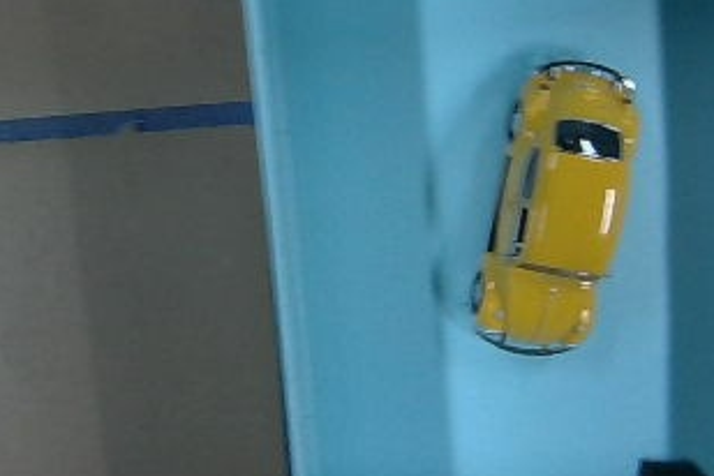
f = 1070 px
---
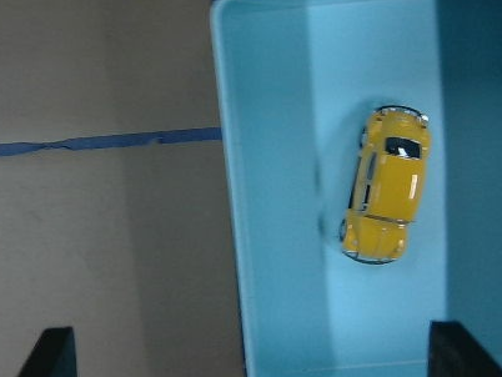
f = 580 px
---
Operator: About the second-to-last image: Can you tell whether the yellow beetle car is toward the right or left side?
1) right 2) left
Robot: 1) right
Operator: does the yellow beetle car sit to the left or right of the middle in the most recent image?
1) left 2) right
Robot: 2) right
